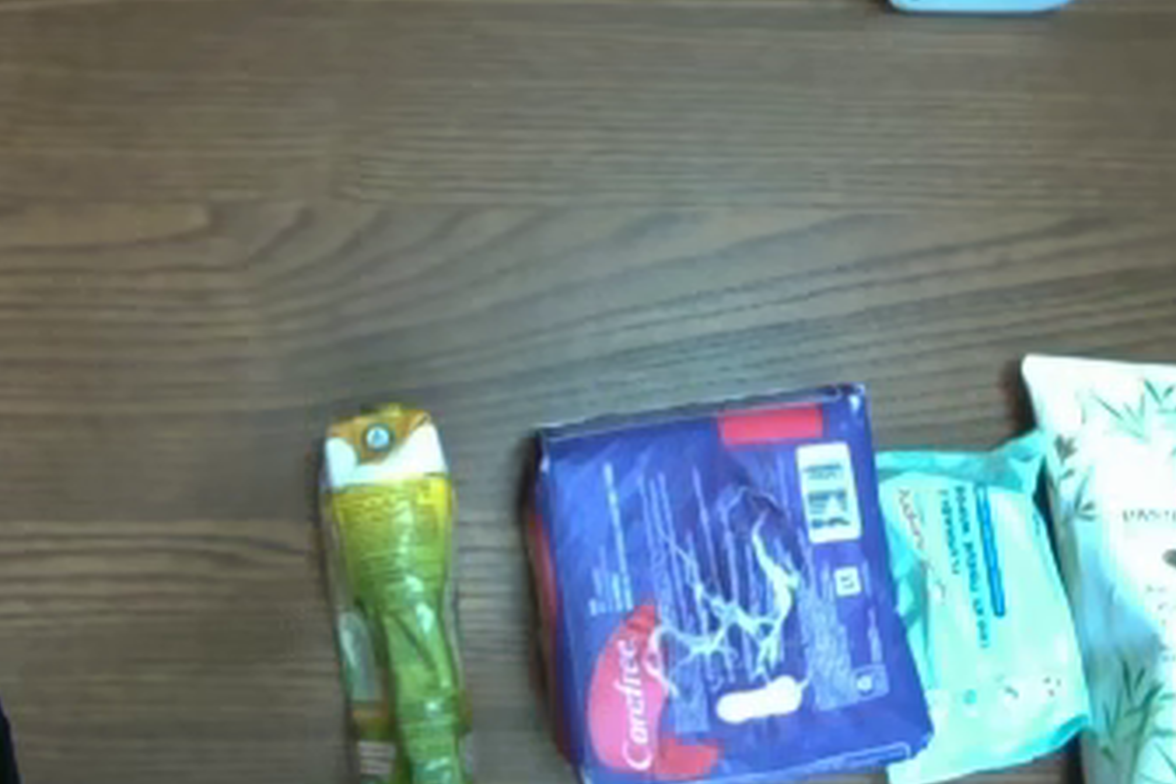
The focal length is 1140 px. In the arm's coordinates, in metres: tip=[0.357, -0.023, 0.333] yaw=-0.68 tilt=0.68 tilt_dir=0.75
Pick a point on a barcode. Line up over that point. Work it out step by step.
Barcode: pixel (820, 460)
Going straight down, the gripper lands at: (476, 628)
Gap right in the picture ~ 0.116 m
Gap up in the picture ~ 0.060 m
Picture right, in the arm's axes = (cos(yaw), sin(yaw)) = (cos(-0.68), sin(-0.68)) = (0.778, -0.629)
Picture up, in the arm's axes = (-sin(yaw), cos(yaw)) = (0.629, 0.778)
Move = gap right * picture right + gap up * picture up = 0.116 * (0.778, -0.629) + 0.060 * (0.629, 0.778) = (0.128, -0.026) m
Goal = tip + move = (0.357, -0.023) + (0.128, -0.026) = (0.485, -0.049) m
Length of the move = sqrt(0.128**2 + (-0.026)**2) = 0.131 m
Lined up before the move (within 0.02 m)? 0.131 >= 0.02, so no
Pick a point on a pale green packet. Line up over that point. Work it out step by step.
Pale green packet: pixel (971, 544)
Going straight down, the gripper lands at: (476, 628)
Gap right in the picture ~ 0.181 m
Gap up in the picture ~ 0.033 m
Picture right, in the arm's axes = (cos(yaw), sin(yaw)) = (cos(-0.68), sin(-0.68)) = (0.778, -0.629)
Picture up, in the arm's axes = (-sin(yaw), cos(yaw)) = (0.629, 0.778)
Move = gap right * picture right + gap up * picture up = 0.181 * (0.778, -0.629) + 0.033 * (0.629, 0.778) = (0.162, -0.088) m
Goal = tip + move = (0.357, -0.023) + (0.162, -0.088) = (0.519, -0.111) m
Length of the move = sqrt(0.162**2 + (-0.088)**2) = 0.184 m
Lined up before the move (within 0.02 m)? 0.184 >= 0.02, so no
